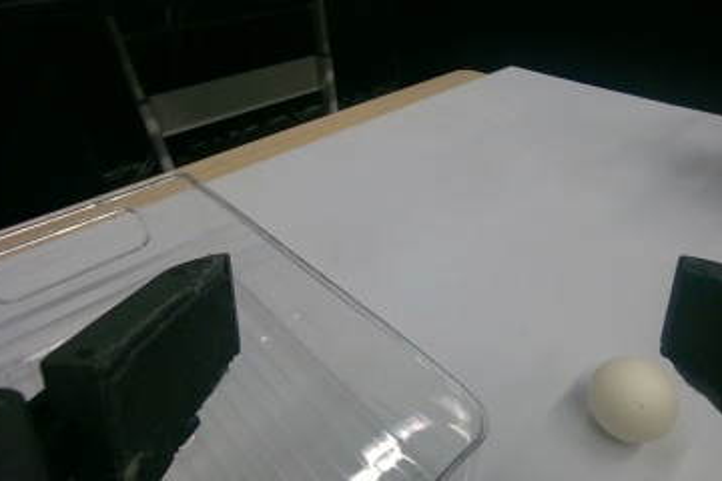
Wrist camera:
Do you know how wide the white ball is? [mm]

That'd be about 39 mm.

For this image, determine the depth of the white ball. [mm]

Around 197 mm.

